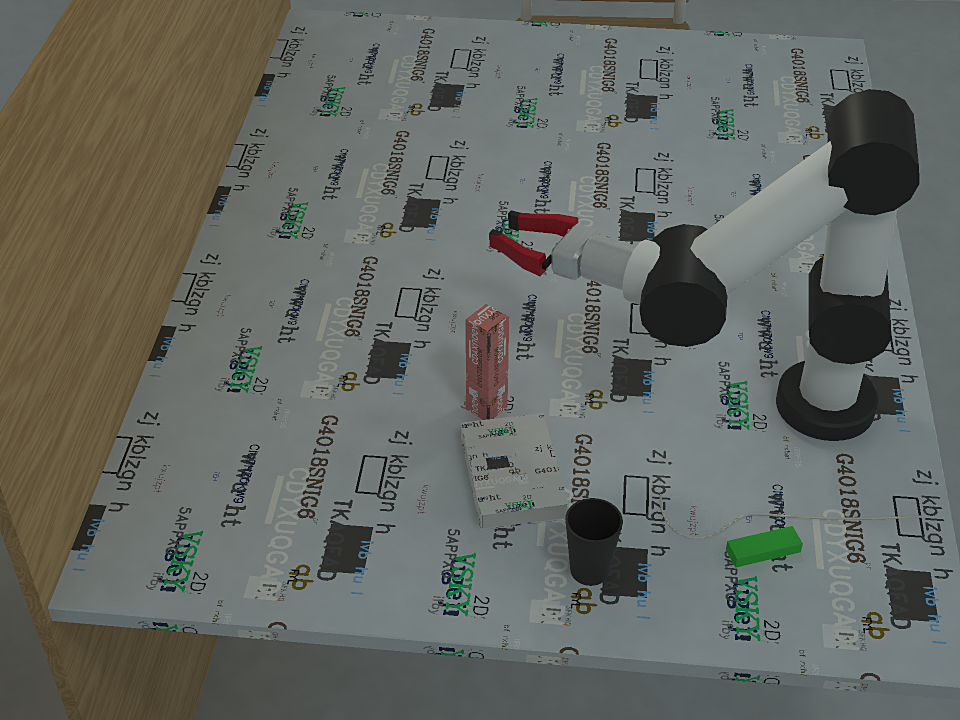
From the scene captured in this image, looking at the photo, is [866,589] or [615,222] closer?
[866,589]

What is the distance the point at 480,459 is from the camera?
6.390ft

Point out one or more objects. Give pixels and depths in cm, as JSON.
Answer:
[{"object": "box", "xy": [487, 362], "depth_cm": 196.1}]

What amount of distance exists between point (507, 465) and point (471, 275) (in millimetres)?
453

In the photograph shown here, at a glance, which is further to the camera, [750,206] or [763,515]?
[763,515]

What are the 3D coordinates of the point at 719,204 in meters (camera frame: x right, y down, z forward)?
(0.415, -0.270, 2.428)

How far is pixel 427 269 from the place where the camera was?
229.9 cm

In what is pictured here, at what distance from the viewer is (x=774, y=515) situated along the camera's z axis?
75.26 inches

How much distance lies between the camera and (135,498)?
1.937 metres

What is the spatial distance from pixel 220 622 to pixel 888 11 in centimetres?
342.9

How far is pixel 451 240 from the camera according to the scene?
7.725 feet

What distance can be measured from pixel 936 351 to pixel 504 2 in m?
1.918

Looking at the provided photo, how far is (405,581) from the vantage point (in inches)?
72.14

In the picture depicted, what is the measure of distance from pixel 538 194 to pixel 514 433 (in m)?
0.611

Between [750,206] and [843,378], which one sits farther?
[843,378]

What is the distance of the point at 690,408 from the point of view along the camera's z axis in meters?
2.065

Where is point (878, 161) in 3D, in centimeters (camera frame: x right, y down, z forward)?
(48.3, -24.1, 169.8)

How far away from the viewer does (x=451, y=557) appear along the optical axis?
73.29 inches
